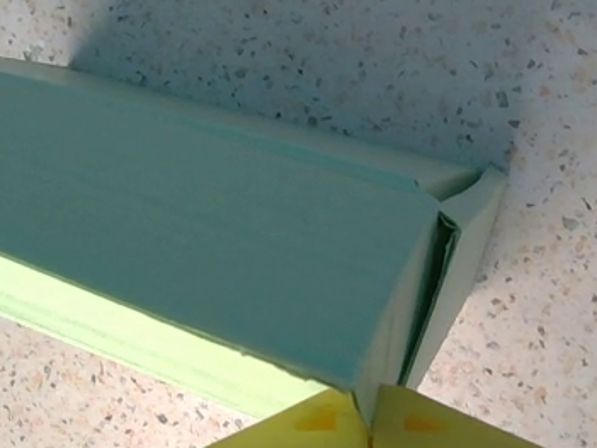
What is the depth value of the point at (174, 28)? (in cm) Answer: 22.3 cm.
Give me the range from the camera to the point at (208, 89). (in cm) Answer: 22.1 cm.
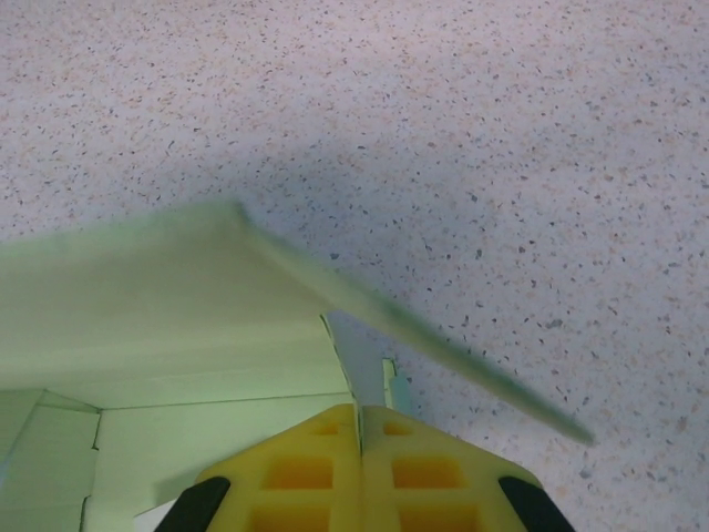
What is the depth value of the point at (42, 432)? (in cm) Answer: 18.5 cm.
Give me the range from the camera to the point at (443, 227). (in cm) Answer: 22.1 cm.
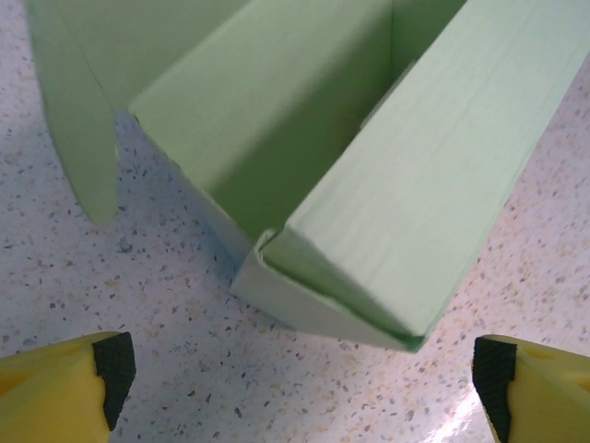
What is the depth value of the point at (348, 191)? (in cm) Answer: 7.7 cm.
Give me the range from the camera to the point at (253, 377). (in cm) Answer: 16.1 cm.
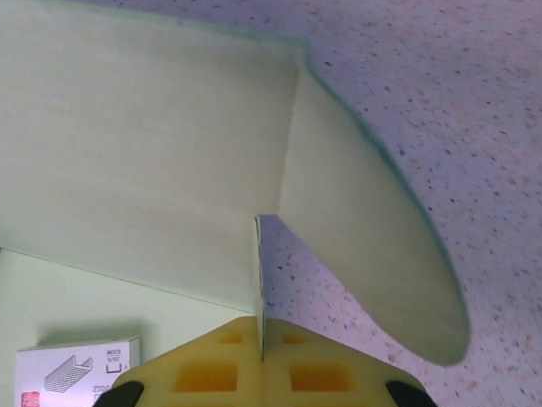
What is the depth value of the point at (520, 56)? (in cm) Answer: 25.4 cm.
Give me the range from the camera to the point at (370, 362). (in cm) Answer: 7.1 cm.
